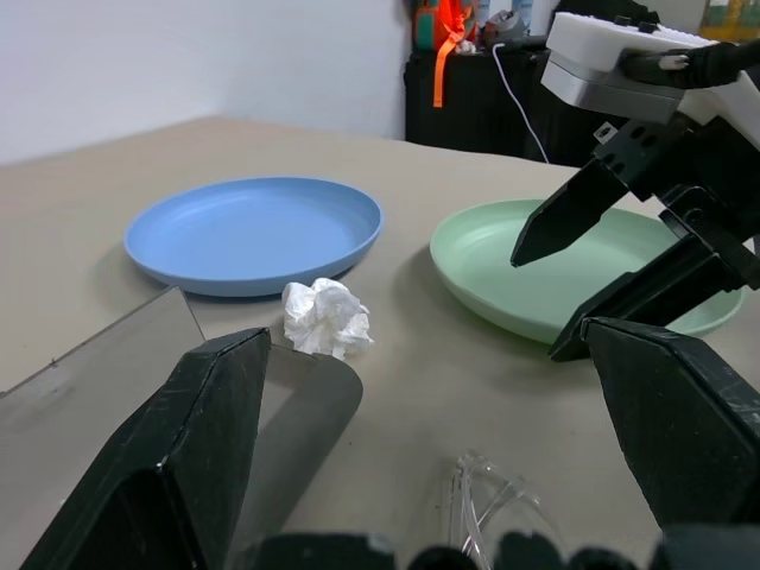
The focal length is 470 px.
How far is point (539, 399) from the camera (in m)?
0.221
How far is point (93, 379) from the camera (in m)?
0.171
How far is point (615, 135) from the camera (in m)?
0.186
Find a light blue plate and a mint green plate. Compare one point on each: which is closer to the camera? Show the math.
Light blue plate: pixel (235, 222), depth ≈ 38.3 cm
Mint green plate: pixel (466, 238), depth ≈ 34.1 cm
Depths: 34.1 < 38.3
Closer: mint green plate
